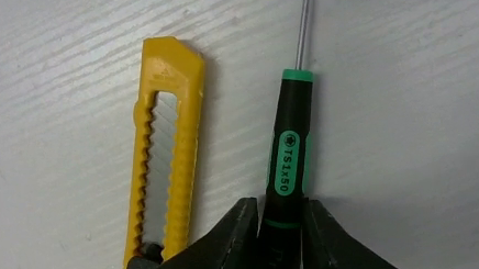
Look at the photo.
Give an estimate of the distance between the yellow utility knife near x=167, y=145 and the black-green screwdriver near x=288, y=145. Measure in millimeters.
44mm or so.
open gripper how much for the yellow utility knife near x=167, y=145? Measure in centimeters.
Roughly 2.2cm.
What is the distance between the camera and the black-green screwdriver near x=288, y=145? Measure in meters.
Its depth is about 0.136m.
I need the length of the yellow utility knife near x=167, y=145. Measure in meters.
Roughly 0.078m at its longest.
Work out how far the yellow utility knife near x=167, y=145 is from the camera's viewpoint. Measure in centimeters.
Roughly 15.1cm from the viewpoint.
